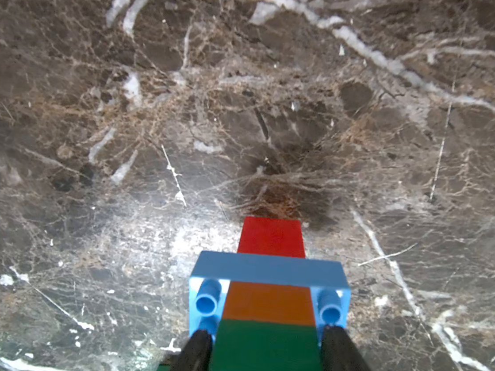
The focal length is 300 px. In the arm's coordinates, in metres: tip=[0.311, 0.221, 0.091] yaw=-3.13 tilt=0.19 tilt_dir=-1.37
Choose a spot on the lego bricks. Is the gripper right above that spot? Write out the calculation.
Lego bricks: pixel (268, 300)
Going straight down, the gripper lands at: (270, 344)
Gap right in the picture: about -0.001 m
Gap up in the picture: about 0.005 m
Picture right, in the arm's axes = (cos(yaw), sin(yaw)) = (cos(-3.13), sin(-3.13)) = (-1.000, -0.012)
Picture up, in the arm's axes = (-sin(yaw), cos(yaw)) = (0.012, -1.000)
Move = gap right * picture right + gap up * picture up = -0.001 * (-1.000, -0.012) + 0.005 * (0.012, -1.000) = (0.001, -0.005) m
New position = tip + move = (0.311, 0.221) + (0.001, -0.005) = (0.312, 0.216) m
Length of the move = sqrt(0.001^2 + (-0.005)^2) = 0.005 m
Lined up (within 0.02 m)? 0.005 < 0.02, so yes
